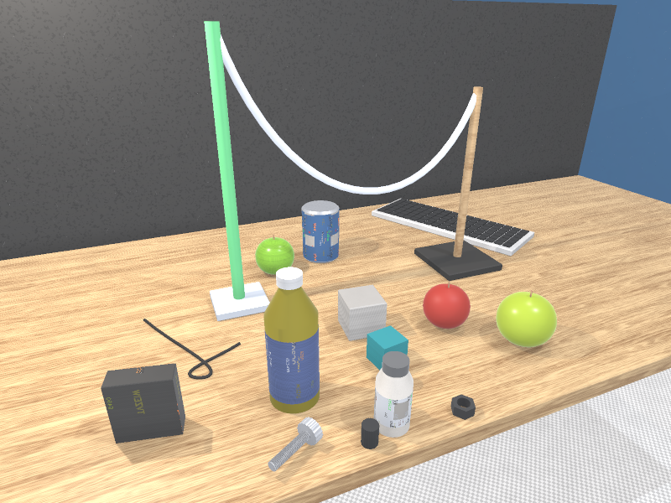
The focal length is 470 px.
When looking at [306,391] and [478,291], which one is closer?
[306,391]

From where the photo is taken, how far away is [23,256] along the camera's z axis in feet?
3.19

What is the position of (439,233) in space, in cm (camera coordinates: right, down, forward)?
(23.5, -4.1, 106.5)

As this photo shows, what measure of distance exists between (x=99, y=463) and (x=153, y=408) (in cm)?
7.8

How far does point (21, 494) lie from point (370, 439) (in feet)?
1.18

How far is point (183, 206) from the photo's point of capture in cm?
106.3

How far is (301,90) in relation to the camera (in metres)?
1.06

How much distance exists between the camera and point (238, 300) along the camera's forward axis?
2.565 ft

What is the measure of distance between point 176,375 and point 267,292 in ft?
1.05

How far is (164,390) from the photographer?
511mm

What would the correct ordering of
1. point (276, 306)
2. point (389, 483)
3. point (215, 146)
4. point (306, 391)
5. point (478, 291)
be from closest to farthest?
point (276, 306) → point (306, 391) → point (478, 291) → point (215, 146) → point (389, 483)

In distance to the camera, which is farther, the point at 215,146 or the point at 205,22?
the point at 215,146

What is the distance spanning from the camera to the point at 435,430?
0.55 m

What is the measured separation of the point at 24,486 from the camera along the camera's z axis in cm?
48.0

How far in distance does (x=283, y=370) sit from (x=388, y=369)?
12.5cm

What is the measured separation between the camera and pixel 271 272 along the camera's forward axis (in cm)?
87.4

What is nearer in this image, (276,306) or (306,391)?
(276,306)

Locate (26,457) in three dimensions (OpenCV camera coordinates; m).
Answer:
(-0.338, 0.225, 0.513)

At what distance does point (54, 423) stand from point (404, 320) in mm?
496

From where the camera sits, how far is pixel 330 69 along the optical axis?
42.19 inches

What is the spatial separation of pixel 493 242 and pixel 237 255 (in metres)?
0.55

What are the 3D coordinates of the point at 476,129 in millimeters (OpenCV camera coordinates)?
(249, -215, 826)

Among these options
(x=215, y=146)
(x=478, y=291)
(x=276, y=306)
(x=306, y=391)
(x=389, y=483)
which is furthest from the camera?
(x=389, y=483)
